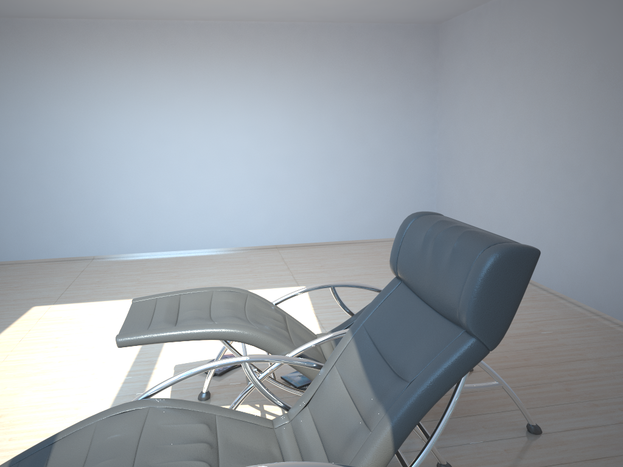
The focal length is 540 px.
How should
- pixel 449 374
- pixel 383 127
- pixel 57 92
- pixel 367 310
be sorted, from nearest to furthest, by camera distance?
pixel 449 374 < pixel 367 310 < pixel 57 92 < pixel 383 127

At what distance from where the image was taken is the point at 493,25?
5929mm

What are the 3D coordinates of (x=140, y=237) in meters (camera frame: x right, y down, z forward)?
(-2.22, 0.05, 7.03)

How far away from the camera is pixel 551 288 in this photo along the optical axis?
5.16 m

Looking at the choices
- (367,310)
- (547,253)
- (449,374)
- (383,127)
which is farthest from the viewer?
(383,127)

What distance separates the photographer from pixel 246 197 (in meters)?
7.19

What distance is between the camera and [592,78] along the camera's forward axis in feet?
14.6

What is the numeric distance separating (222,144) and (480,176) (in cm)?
325

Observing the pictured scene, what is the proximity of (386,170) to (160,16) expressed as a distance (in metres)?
3.48

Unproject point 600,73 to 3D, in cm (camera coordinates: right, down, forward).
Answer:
(234, -129, 437)

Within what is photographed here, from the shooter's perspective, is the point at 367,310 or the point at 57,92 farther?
the point at 57,92

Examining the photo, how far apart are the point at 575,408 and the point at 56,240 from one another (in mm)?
6121

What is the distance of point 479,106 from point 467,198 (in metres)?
1.14

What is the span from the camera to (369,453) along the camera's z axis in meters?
1.63

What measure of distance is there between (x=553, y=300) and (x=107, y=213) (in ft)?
17.3

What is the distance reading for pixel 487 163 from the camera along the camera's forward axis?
6.21m

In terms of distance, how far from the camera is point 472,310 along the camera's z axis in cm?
158

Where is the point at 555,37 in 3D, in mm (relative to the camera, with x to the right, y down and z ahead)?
(2213, -1782, 4900)

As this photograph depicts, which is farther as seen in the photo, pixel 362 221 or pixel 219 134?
pixel 362 221

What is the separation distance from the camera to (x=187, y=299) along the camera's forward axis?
2.94m

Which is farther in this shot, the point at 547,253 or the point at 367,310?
the point at 547,253

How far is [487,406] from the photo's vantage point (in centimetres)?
312

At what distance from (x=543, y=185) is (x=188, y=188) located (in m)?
4.26
